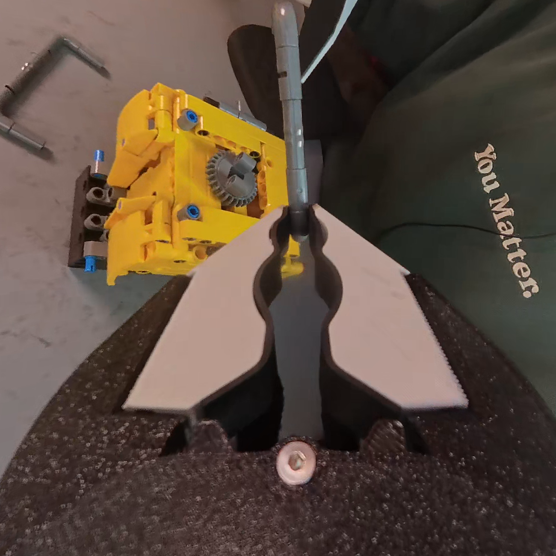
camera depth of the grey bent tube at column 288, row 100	12 centimetres.
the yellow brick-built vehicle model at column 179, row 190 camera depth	16 centimetres.
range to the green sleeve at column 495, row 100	27 centimetres.
